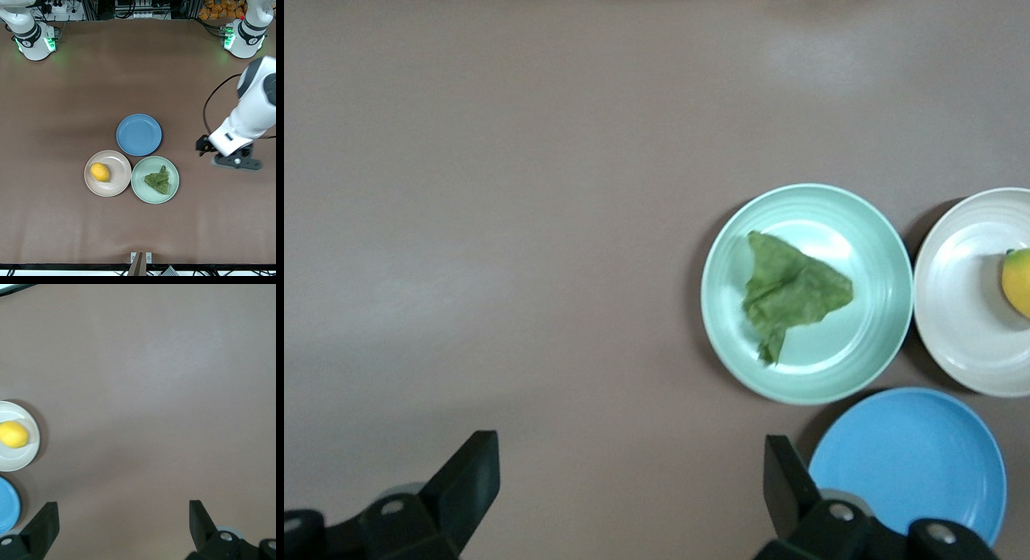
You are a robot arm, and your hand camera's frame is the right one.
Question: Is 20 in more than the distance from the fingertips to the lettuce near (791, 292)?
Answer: yes

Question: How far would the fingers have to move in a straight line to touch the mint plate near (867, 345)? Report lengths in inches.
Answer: 12.8

